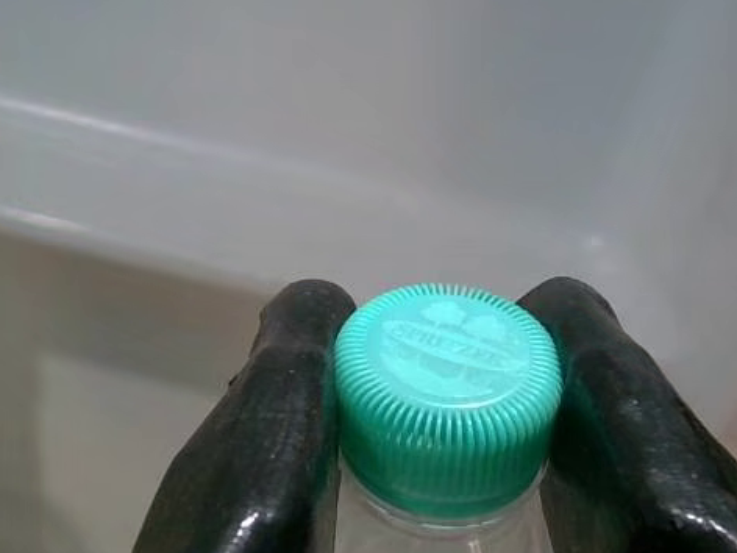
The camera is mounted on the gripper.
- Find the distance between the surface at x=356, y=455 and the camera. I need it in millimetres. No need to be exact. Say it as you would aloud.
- seventy-eight millimetres
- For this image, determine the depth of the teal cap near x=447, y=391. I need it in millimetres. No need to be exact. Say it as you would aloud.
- seventy-five millimetres
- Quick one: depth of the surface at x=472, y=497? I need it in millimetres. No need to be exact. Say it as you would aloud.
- seventy-six millimetres
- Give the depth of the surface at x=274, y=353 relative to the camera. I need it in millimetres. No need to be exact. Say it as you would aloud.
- seventy-six millimetres
